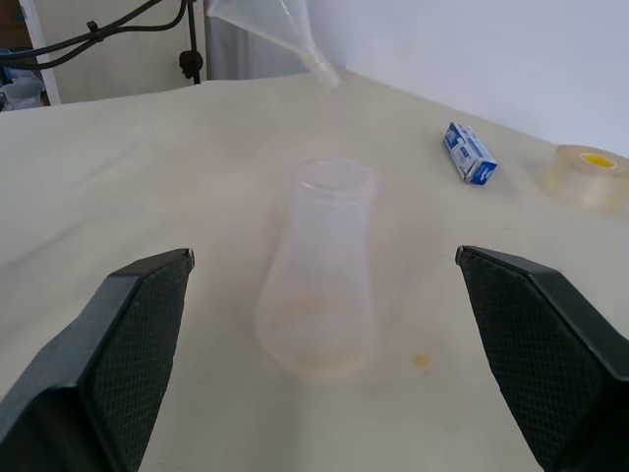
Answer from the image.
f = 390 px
**Question:** The point at (542, 428): less than 20 cm from camera? Write 1 for yes and 0 for no.
**Answer:** 1

**Question:** Of the point at (169, 255) and the point at (125, 295), which is a longer way from the camera?
**Answer:** the point at (169, 255)

**Question:** Calculate the distance from the point at (542, 428) to the point at (80, 332).
**Answer:** about 8.1 cm

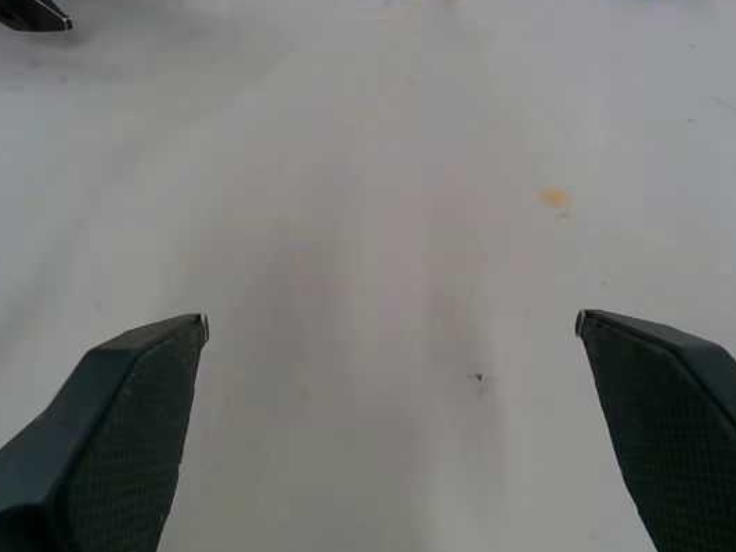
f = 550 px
**Question:** The point at (306, 316): less than 10 cm from camera? Write 1 for yes and 0 for no.
**Answer:** 0

**Question:** Of the point at (674, 375) and the point at (114, 320), which is a longer way from the camera?
**Answer:** the point at (114, 320)

**Question:** Calculate the distance from the point at (706, 2) to the point at (570, 220).
**Answer:** about 35.0 cm

